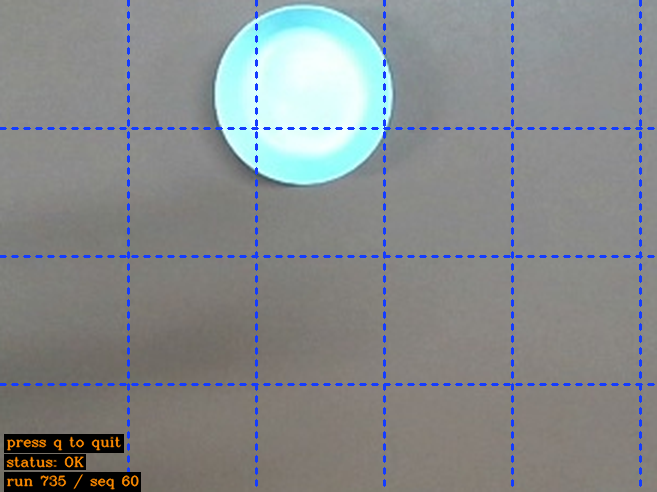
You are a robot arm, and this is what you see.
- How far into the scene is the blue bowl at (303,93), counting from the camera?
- 60.2 cm
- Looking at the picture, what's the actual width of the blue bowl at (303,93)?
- 12.6 cm
